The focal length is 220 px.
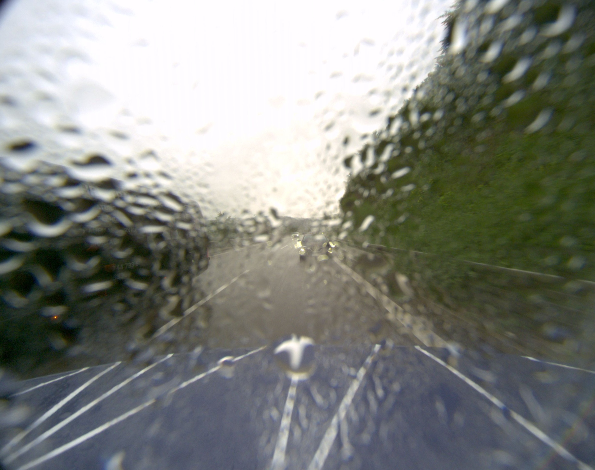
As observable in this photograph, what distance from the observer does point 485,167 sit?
37.8ft

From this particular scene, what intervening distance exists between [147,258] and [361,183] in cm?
4709

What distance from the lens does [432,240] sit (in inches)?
340

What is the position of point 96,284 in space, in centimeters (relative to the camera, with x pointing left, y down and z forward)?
(289, 72, 330)

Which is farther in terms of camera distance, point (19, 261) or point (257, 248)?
point (257, 248)

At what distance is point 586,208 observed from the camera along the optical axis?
3569mm

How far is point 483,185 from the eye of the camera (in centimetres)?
985

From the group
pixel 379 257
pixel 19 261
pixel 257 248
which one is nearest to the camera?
pixel 19 261

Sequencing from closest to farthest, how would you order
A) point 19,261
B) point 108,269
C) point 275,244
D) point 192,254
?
point 19,261 < point 108,269 < point 192,254 < point 275,244

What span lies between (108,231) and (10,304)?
153 centimetres

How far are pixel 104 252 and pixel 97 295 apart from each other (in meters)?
0.64

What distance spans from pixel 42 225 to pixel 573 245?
7684 millimetres

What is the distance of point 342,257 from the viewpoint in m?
13.5

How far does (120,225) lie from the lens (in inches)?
155

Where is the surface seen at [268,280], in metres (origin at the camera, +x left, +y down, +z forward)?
(1.01, 1.60, 7.87)

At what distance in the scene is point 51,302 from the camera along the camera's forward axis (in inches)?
110

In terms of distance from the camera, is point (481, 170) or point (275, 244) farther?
point (275, 244)

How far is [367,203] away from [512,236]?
1391 inches

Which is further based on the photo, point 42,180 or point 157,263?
point 157,263

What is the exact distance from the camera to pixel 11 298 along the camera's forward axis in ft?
7.85

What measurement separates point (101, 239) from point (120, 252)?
38cm

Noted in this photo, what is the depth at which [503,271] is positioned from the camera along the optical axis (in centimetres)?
421

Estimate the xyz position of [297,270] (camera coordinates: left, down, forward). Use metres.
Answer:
(-0.03, 1.53, 9.55)
